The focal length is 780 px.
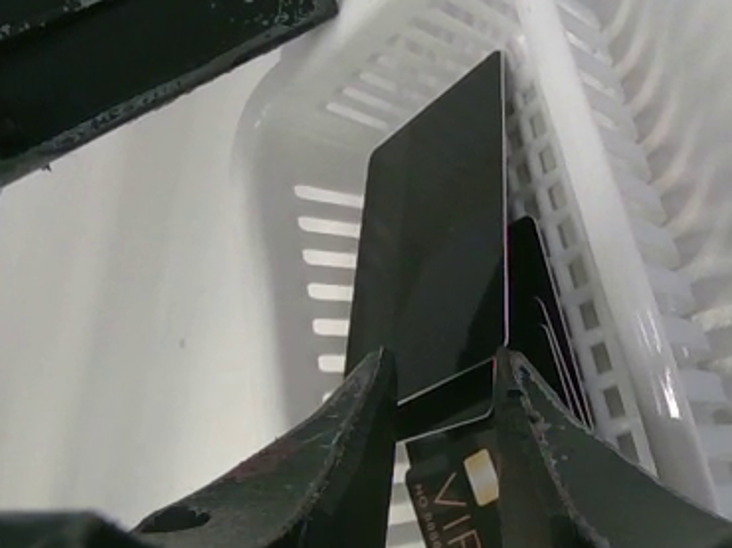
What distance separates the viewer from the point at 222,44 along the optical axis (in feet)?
0.556

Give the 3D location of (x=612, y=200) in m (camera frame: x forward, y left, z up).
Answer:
(0.123, -0.040, 0.012)

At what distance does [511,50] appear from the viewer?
17.7 centimetres

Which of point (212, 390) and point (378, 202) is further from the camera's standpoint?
point (212, 390)

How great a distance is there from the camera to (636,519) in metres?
0.072

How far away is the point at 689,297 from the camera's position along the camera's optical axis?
145mm

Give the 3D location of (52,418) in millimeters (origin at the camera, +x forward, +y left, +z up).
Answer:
(421, 159, -74)

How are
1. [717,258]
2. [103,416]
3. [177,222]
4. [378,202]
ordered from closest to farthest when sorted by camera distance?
[717,258] → [378,202] → [177,222] → [103,416]

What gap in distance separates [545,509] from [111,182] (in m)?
0.351

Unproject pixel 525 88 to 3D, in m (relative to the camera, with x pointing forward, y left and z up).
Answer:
(0.174, -0.037, 0.043)

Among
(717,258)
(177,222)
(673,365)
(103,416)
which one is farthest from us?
(103,416)

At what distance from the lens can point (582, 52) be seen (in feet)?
0.498

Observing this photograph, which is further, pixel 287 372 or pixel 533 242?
pixel 287 372

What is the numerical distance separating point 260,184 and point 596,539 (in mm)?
151

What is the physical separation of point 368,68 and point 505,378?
92mm

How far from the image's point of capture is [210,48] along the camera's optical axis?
169mm

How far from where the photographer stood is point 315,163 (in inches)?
8.20

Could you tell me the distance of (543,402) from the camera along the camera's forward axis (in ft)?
0.373

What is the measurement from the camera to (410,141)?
0.624ft

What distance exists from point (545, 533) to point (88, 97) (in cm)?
13.0

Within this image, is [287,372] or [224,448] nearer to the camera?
[287,372]

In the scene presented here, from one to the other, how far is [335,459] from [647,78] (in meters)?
0.110

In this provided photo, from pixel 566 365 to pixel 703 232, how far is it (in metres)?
0.037
